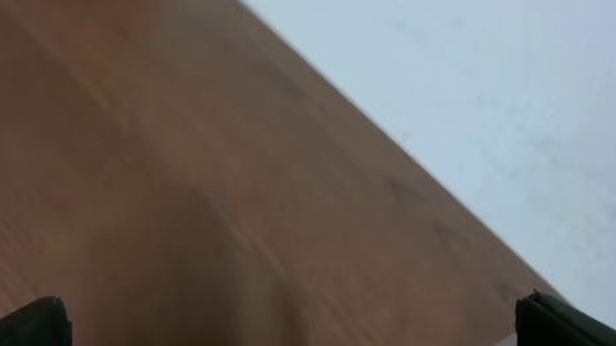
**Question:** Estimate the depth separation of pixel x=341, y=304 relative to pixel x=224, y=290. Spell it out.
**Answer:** Five centimetres.

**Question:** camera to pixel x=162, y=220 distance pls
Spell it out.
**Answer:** Thirty-six centimetres.

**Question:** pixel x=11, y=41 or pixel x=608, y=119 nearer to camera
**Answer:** Pixel x=11, y=41.

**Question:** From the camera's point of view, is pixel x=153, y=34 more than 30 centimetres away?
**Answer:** Yes.

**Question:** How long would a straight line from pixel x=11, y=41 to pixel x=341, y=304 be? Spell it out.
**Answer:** Forty centimetres.

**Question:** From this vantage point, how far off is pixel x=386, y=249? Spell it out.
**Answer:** Forty-nine centimetres.

